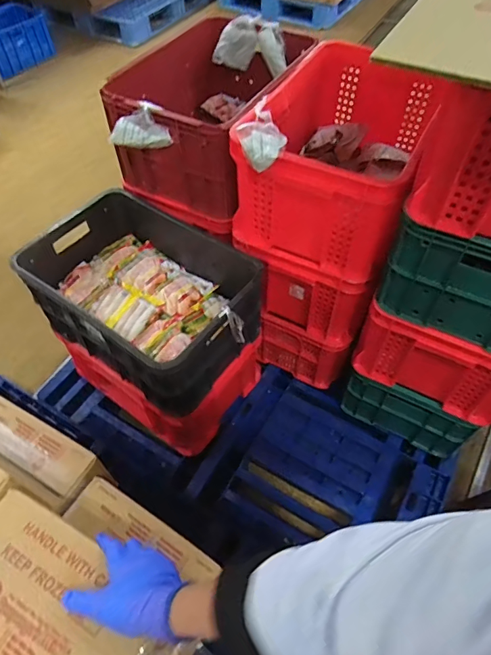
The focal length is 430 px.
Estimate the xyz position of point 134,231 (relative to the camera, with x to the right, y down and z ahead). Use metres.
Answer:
(-0.329, -0.284, 1.271)

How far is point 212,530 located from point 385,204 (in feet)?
2.92

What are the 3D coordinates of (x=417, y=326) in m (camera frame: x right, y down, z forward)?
(0.352, -0.002, 0.876)

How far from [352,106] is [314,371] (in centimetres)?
72.9

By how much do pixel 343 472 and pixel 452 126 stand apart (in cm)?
90.9

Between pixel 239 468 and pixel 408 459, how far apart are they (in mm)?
481

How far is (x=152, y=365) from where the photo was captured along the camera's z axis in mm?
852

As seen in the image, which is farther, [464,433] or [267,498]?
[267,498]

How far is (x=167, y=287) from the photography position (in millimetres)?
1112

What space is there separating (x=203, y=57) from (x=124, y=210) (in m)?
0.47

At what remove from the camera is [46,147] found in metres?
2.35

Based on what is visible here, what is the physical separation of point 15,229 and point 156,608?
202.0 cm

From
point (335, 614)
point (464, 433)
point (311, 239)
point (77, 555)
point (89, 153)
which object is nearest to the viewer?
point (335, 614)

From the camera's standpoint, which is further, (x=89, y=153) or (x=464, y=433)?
(x=89, y=153)

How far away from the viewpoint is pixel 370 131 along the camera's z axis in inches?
45.00

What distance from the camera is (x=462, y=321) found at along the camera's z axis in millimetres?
820

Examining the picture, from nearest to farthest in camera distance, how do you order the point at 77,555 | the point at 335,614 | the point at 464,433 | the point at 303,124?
the point at 335,614 < the point at 77,555 < the point at 464,433 < the point at 303,124

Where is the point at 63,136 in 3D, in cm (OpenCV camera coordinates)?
(-101.4, -106.3, 238.0)

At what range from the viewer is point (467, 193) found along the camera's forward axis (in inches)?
25.35

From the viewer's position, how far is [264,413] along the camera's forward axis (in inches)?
49.74

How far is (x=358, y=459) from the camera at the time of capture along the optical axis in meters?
1.21

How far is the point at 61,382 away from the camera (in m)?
1.35

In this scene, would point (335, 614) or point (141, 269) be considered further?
point (141, 269)
